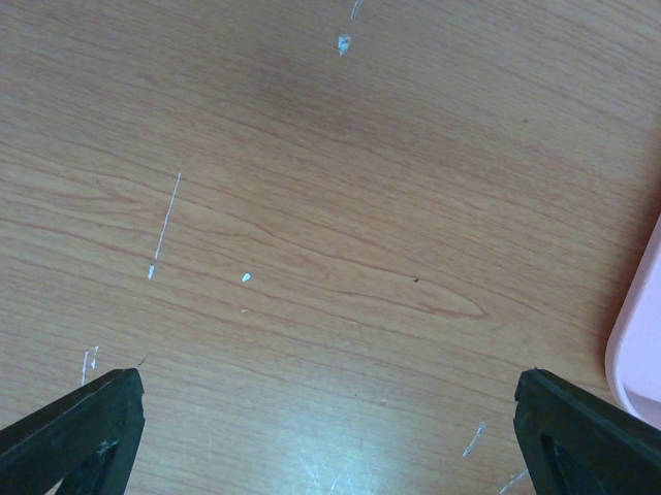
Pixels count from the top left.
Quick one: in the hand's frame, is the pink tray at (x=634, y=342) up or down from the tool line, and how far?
Down by 1.8 inches.
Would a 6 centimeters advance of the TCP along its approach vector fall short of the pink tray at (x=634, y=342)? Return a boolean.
True
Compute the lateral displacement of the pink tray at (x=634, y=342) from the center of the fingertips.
Right by 5.6 inches.
